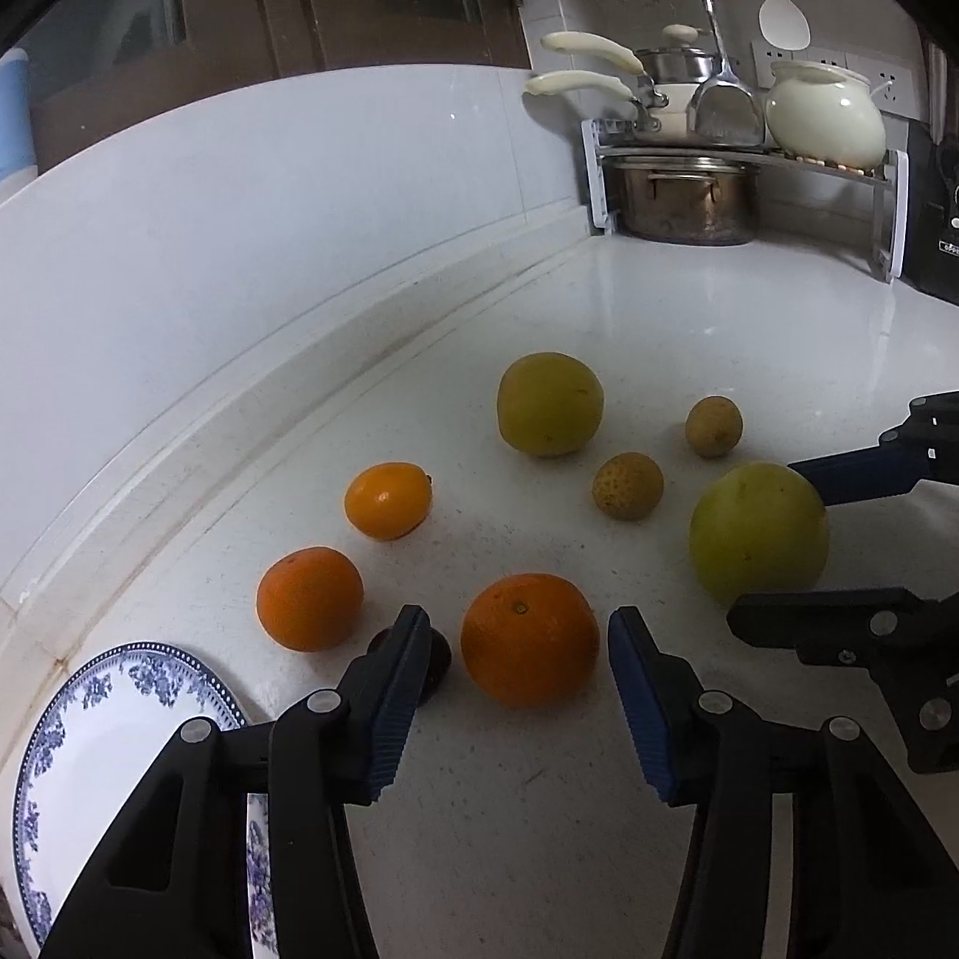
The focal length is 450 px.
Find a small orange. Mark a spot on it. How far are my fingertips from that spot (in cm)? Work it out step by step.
Where the fingertips would meet: pixel (517, 617), depth ≈ 13.1 cm
Small orange: pixel (530, 631), depth ≈ 11.6 cm
Forward = object depth - fingertip depth = 11.6 - 13.1 = -1.5 cm
Right of the fingertips ≈ 0.3 cm
Down from the fingertips ≈ 0.0 cm
Total distance = √(forward² + right² + down²) = √((-1.5)² + 0.3² + 0.0²) = 1.5 cm
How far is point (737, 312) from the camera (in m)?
0.317
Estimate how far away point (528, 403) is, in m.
0.187
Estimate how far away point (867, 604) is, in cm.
7.7
